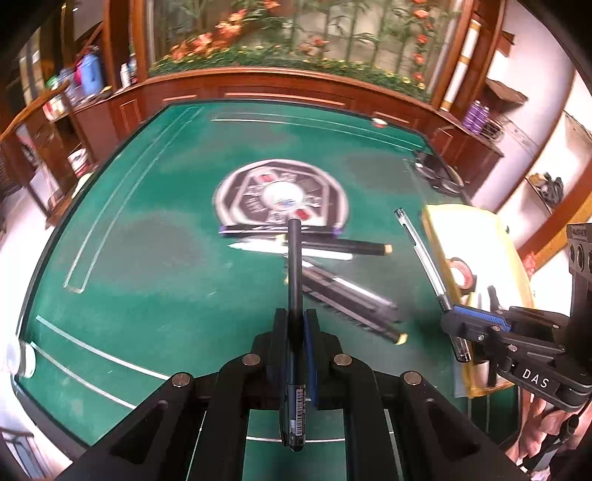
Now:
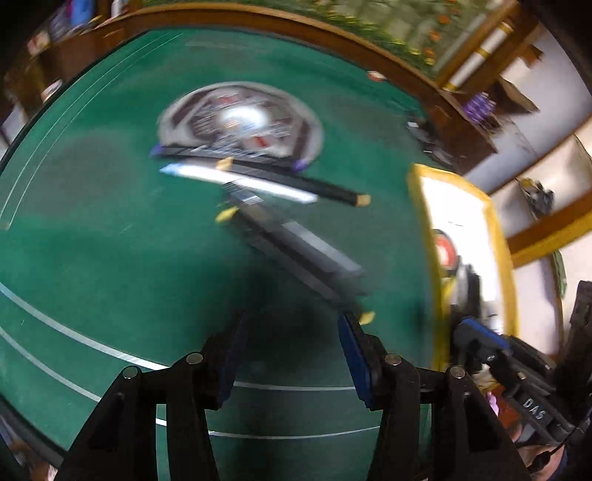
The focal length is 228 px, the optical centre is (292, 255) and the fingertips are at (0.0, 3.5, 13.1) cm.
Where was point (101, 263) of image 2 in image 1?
[194, 322]
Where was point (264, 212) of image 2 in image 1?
[317, 272]
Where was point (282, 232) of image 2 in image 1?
[333, 284]
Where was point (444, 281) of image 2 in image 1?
[463, 299]
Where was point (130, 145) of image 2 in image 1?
[195, 225]
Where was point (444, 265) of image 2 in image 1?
[462, 286]
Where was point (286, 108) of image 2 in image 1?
[314, 180]
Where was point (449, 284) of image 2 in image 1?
[468, 300]
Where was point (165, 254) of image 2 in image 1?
[247, 312]
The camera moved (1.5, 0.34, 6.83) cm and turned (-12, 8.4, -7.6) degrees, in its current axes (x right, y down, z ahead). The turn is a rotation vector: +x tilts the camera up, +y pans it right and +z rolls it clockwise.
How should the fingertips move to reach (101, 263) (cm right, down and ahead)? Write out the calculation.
Match in image 1: (194, 322)
Lens distortion: too large to triangulate
Depth by eye ≈ 13.6 cm
Right of the camera ≈ -15.5 cm
Down from the camera ≈ 0.6 cm
From the fingertips = (right, down, depth) − fingertips = (-15.5, 0.6, 13.6) − (0.0, 3.5, 13.1) = (-15.5, -2.9, 0.5) cm
Is that point where the fingertips would close? no
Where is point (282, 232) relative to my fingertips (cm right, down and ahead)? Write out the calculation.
Match in image 1: (333, 284)
Lens distortion: too large to triangulate
Depth by eye ≈ 18.9 cm
Right of the camera = (x − centre x) × depth / focal length = (282 − 292) × 18.9 / 228 = -0.8 cm
Down from the camera = (y − centre y) × depth / focal length = (232 − 255) × 18.9 / 228 = -1.9 cm
From the fingertips = (right, down, depth) − fingertips = (-0.8, -1.9, 18.9) − (0.0, 3.5, 13.1) = (-0.8, -5.4, 5.8) cm
Is that point where the fingertips would close? no
